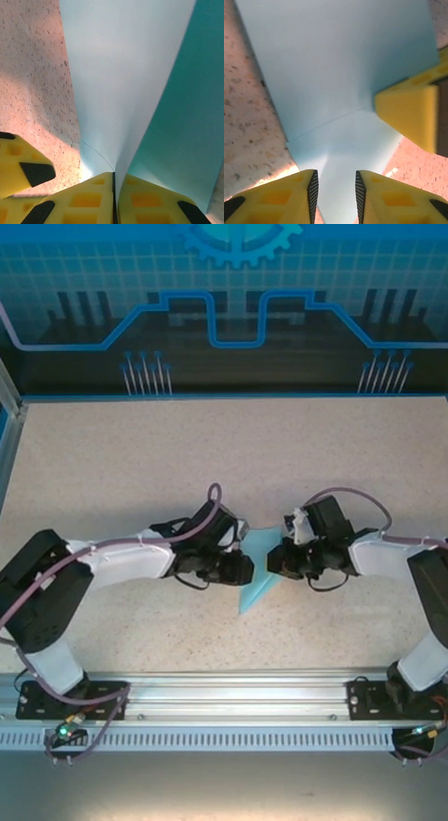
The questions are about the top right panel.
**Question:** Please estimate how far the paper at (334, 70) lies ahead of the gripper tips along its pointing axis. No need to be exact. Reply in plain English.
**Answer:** Looking down the gripper's axis, the fingertips are behind the paper at (334, 70) by 4 cm.

